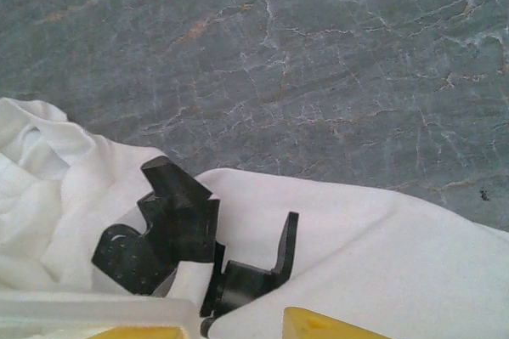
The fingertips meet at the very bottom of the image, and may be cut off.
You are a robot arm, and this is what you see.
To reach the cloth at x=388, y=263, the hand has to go right.
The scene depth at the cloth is 17 cm.
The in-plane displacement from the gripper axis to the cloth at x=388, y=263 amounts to 8 cm to the right and 3 cm down.
